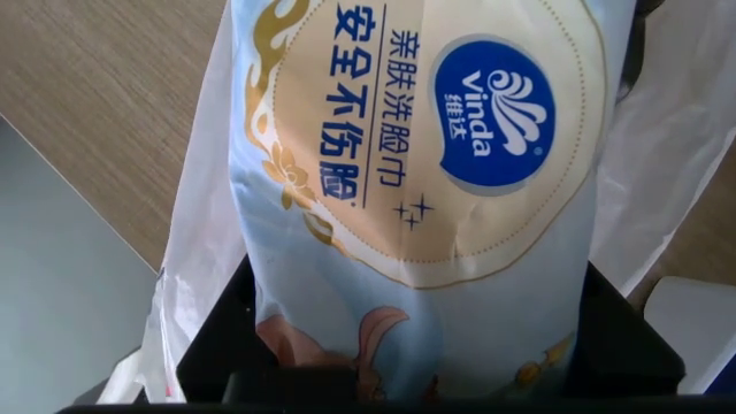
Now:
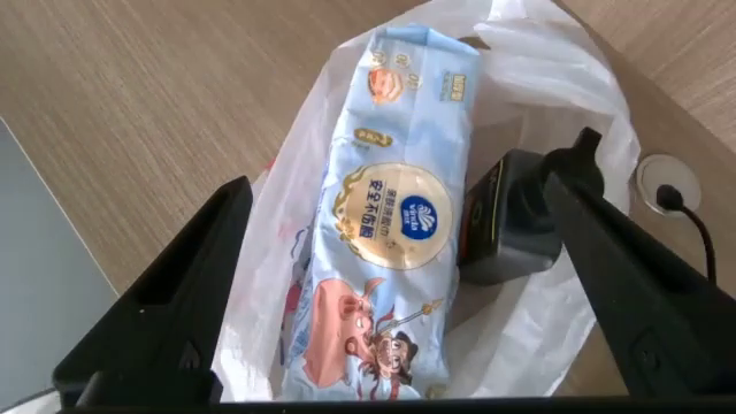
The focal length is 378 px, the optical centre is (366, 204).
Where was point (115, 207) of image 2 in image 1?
[89, 149]
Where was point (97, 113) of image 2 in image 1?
[43, 49]
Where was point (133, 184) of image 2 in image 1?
[100, 119]
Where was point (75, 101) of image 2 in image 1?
[18, 42]
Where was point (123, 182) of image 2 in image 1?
[89, 119]
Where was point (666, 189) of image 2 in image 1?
out of view
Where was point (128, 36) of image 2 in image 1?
out of view
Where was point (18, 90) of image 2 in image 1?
out of view
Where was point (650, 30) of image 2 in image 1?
out of view
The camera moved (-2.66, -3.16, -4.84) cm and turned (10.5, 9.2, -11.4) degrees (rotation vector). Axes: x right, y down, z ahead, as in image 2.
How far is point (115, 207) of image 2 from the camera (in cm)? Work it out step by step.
Match in image 1: (89, 149)
Lens distortion: small
Corrected for the turn = (89, 149) rotated by (-10.5, -9.2, 11.4) degrees = (4, 149)
Shift in x = 4 − 115 = -111 px
Pixels from centre = 4 − 366 = -362 px
Depth = (focal length × move right − pixels from centre × move ahead) ÷ shift = (378 × (-2.66) − (-362) × (-4.84)) ÷ (-111) = (-1005.48 − 1752.08) ÷ (-111) = -2757.56 ÷ (-111) = 24.8 cm
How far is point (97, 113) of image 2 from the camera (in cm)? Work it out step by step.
Match in image 1: (43, 49)
Lens distortion: small
Corrected for the turn = (43, 49) rotated by (-10.5, -9.2, 11.4) degrees = (-11, 37)
Shift in x = -11 − 97 = -108 px
Pixels from centre = -11 − 366 = -377 px
Depth = (focal length × move right − pixels from centre × move ahead) ÷ shift = (378 × (-2.66) − (-377) × (-4.84)) ÷ (-108) = (-1005.48 − 1824.68) ÷ (-108) = -2830.16 ÷ (-108) = 26.2 cm
